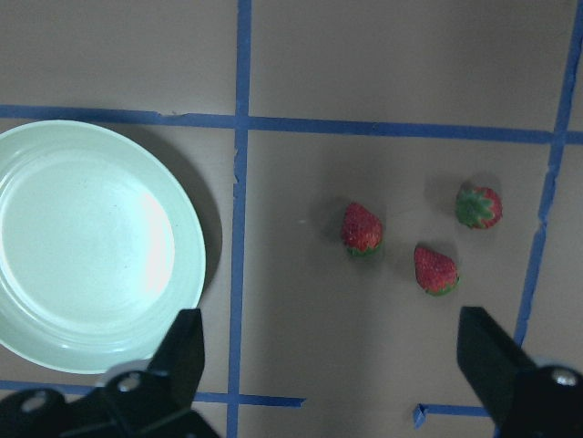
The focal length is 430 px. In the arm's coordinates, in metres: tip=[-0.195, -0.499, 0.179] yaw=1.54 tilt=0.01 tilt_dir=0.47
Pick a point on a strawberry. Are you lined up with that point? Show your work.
Strawberry: at (361, 233)
Going straight down, the gripper lands at: (317, 217)
Gap right in the picture ≈ 0.031 m
Gap up in the picture ≈ -0.006 m
Picture right, in the arm's axes = (cos(yaw), sin(yaw)) = (cos(1.54), sin(1.54)) = (0.031, 1.000)
Picture up, in the arm's axes = (-sin(yaw), cos(yaw)) = (-1.000, 0.031)
Move = gap right × picture right + gap up × picture up = 0.031 × (0.031, 1.000) + (-0.006) × (-1.000, 0.031) = (0.007, 0.031) m
Target = tip + move = (-0.195, -0.499) + (0.007, 0.031) = (-0.188, -0.468) m
Distance to move = √(0.007² + 0.031²) = 0.032 m
Lined up (within 0.02 m)? 0.032 ≥ 0.02, so no
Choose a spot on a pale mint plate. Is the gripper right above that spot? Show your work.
Pale mint plate: at (102, 245)
Going straight down, the gripper lands at: (317, 217)
Gap right in the picture ≈ -0.168 m
Gap up in the picture ≈ -0.018 m
Picture right, in the arm's axes = (cos(yaw), sin(yaw)) = (cos(1.54), sin(1.54)) = (0.031, 1.000)
Picture up, in the arm's axes = (-sin(yaw), cos(yaw)) = (-1.000, 0.031)
Move = gap right × picture right + gap up × picture up = -0.168 × (0.031, 1.000) + (-0.018) × (-1.000, 0.031) = (0.013, -0.169) m
Target = tip + move = (-0.195, -0.499) + (0.013, -0.169) = (-0.182, -0.668) m
Distance to move = √(0.013² + (-0.169)²) = 0.169 m
Lined up (within 0.02 m)? 0.169 ≥ 0.02, so no
